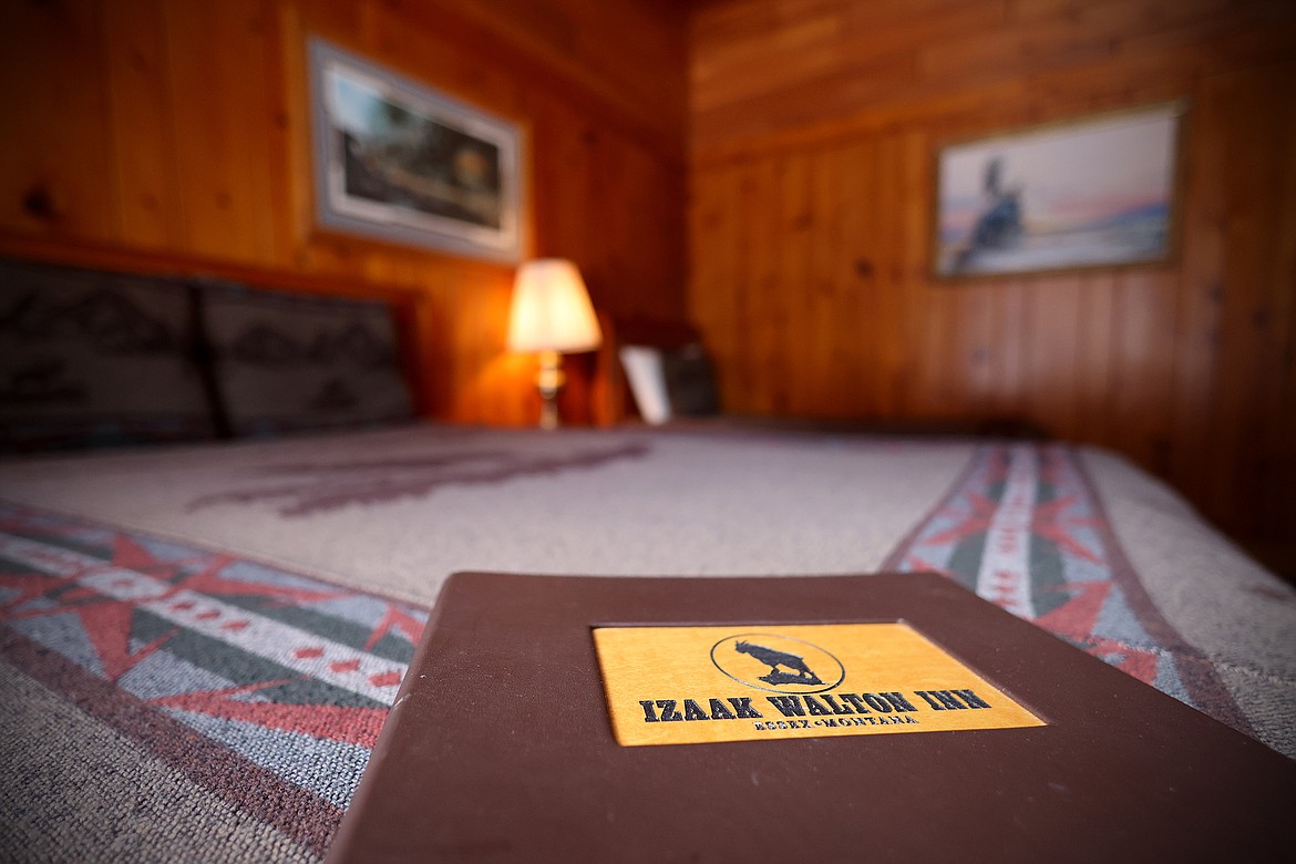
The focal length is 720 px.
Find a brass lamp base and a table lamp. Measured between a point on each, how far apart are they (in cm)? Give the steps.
Brass lamp base: at (549, 388), depth: about 215.2 cm
Table lamp: at (551, 324), depth: about 202.1 cm
Offset across the image: about 17.1 cm
Depth offset = 215.2 - 202.1 = 13.1 cm
Distance = sqrt(offset across the image^2 + depth offset^2) = sqrt(17.1^2 + 13.1^2) = 21.5 cm
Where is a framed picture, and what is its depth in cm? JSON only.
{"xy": [1060, 196], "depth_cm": 222.9}
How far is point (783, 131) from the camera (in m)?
2.722
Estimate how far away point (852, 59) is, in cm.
256.1
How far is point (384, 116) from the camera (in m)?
1.771
